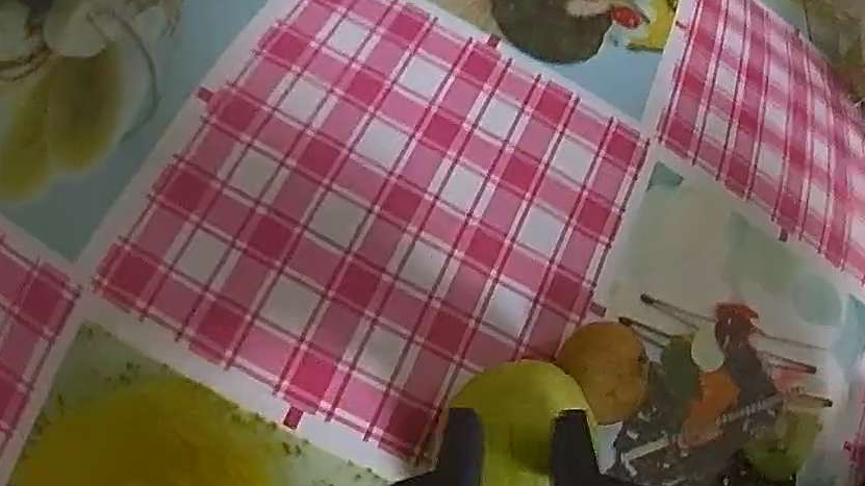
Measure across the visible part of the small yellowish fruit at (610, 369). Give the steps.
Real size ≈ 2.5 cm
Edge pixels: (581, 326), (637, 407)
Size in the image = √((637 - 581)² + (407 - 326)²) = 98 px
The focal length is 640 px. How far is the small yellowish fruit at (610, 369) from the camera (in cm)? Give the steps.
Distance from the camera = focal length × real size / size in the image = 640 × 2.5 / 98 = 16.3 cm
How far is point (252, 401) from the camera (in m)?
0.135
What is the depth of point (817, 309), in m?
0.207
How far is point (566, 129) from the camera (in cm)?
18.9
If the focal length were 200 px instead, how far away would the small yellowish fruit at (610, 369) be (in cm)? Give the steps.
Distance from the camera = focal length × real size / size in the image = 200 × 2.5 / 98 = 5.1 cm
